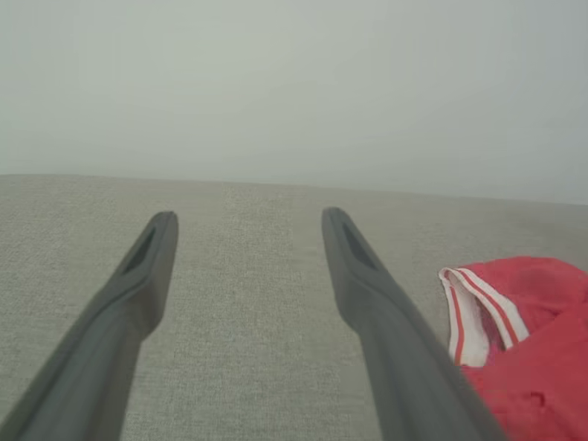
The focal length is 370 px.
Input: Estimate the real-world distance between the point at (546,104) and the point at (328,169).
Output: 38.3 centimetres
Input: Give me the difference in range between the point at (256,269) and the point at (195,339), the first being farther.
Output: 6.4 centimetres
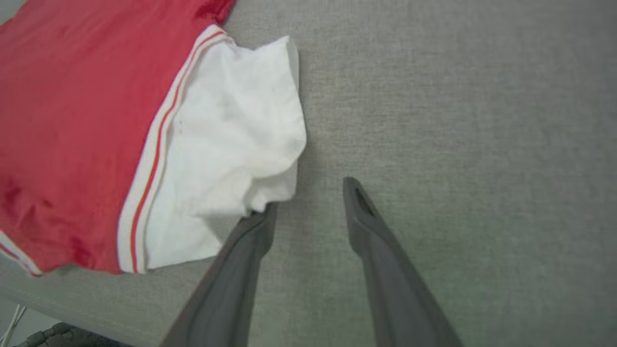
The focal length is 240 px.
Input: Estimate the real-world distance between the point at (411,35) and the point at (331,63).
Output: 4.9 centimetres
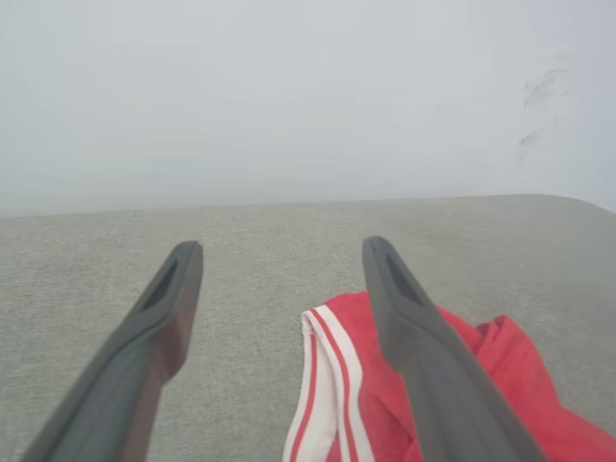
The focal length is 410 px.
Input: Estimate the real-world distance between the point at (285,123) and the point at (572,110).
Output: 54.8 centimetres
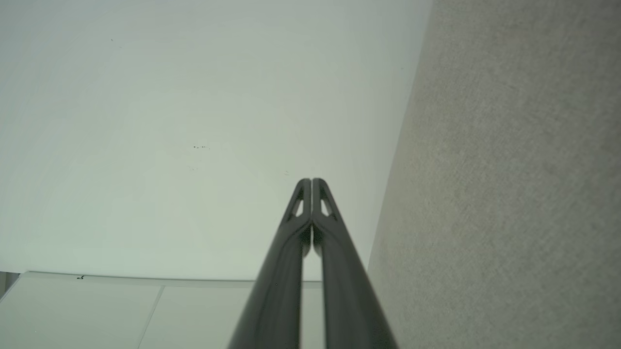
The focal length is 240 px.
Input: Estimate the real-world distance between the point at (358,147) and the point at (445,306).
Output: 46.1 centimetres
